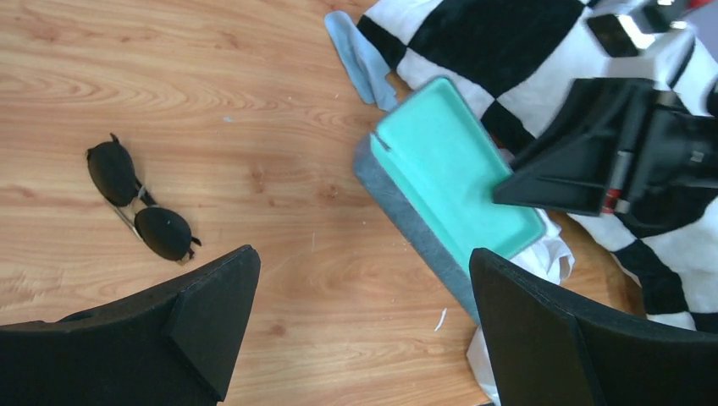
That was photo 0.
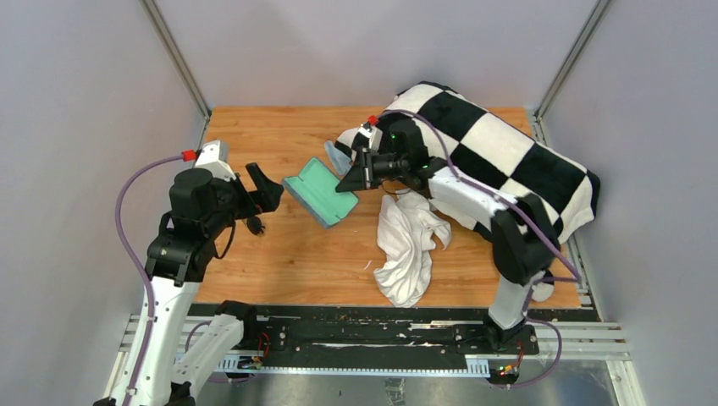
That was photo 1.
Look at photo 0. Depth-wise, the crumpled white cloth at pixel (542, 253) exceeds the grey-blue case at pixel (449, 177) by 213 millimeters.
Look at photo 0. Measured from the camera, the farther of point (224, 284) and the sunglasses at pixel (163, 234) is the sunglasses at pixel (163, 234).
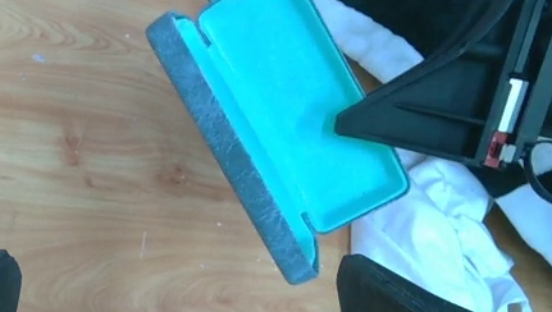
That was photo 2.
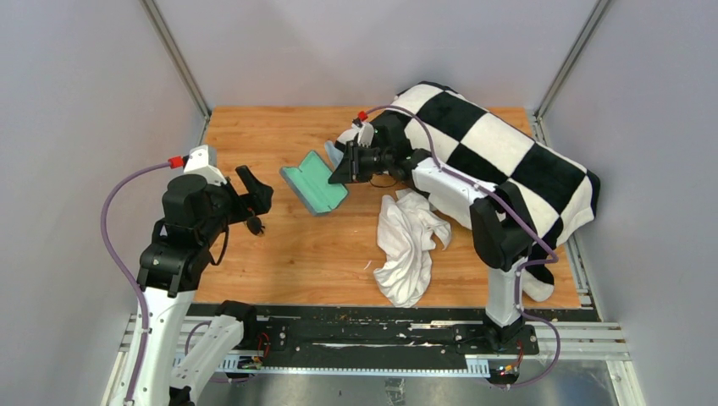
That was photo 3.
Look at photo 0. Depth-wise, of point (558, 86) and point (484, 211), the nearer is point (484, 211).
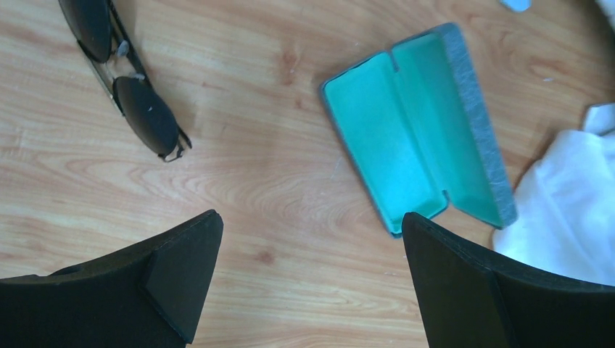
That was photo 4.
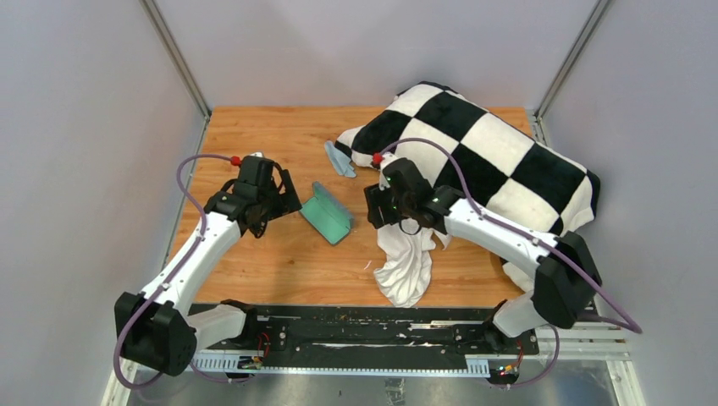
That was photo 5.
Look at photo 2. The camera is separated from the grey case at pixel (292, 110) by 353 millimeters.
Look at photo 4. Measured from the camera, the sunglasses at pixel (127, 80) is 208 millimeters away.
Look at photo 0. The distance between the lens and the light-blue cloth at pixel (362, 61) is 487 millimeters.
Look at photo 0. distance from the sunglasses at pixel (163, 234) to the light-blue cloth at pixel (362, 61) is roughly 322 millimeters
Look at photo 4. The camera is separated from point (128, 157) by 243 millimeters.
